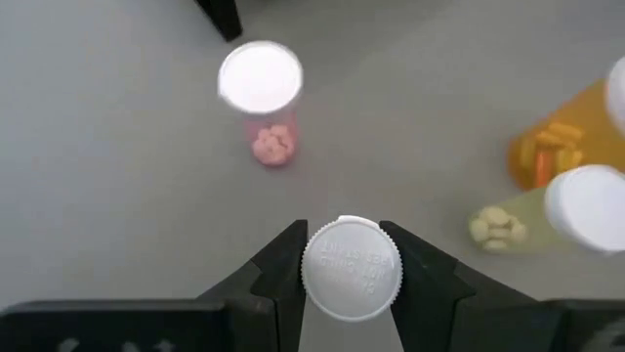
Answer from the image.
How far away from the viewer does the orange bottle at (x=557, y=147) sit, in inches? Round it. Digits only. 6
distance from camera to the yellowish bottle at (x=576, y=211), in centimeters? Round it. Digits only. 10
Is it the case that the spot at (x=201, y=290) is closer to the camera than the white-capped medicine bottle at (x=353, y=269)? no
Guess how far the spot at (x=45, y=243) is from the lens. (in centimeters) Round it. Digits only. 14
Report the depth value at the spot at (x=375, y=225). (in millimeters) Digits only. 84
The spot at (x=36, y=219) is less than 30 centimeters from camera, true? yes
